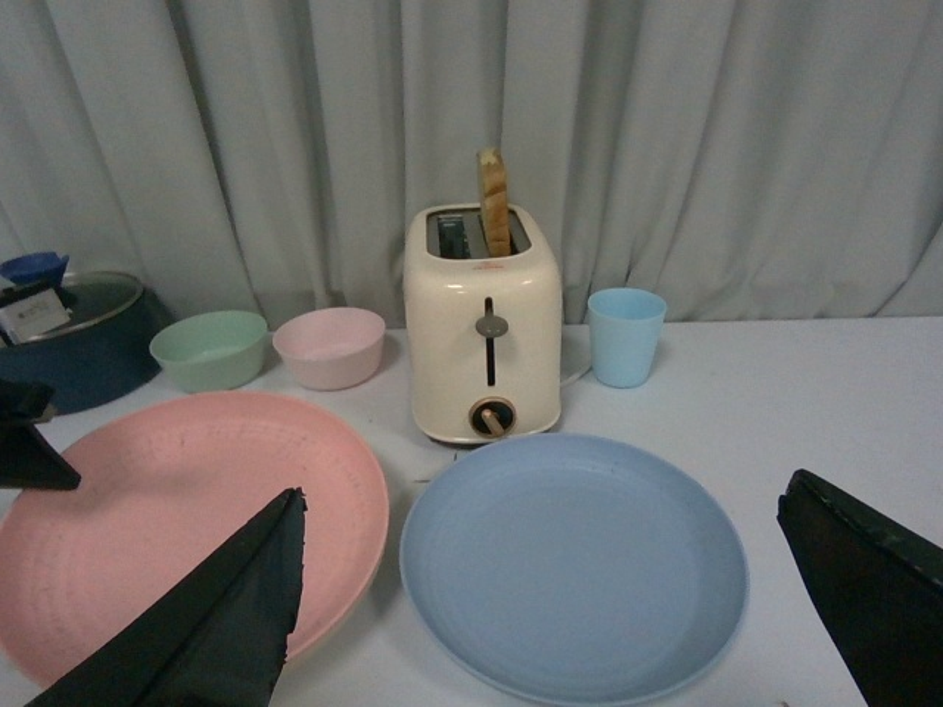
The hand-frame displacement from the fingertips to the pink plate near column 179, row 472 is 9.5 inches left, 9.4 inches down and 11.0 inches forward.
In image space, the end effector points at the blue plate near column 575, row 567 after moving down.
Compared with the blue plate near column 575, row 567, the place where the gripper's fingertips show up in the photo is higher.
